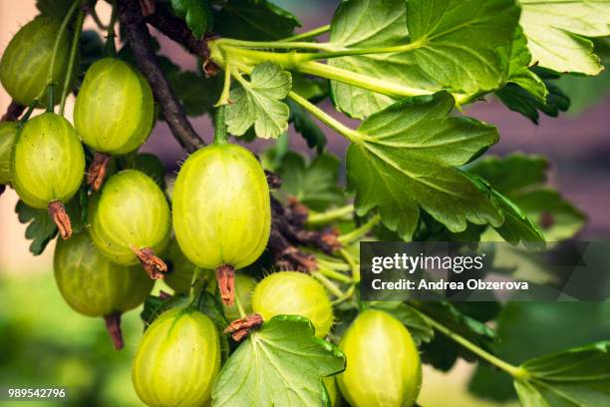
Tell me if the green leaf @ <421, 167> would slide into a 1.3 centimetres opening without touching the sides. (Y/N)

N.

Tell me if the ripe gooseberry @ <222, 210> would slide into a 3 centimetres opening without touching the sides. (Y/N)

Y.

Range to the green leaf @ <421, 167>, in centimeters?

~24 centimetres.

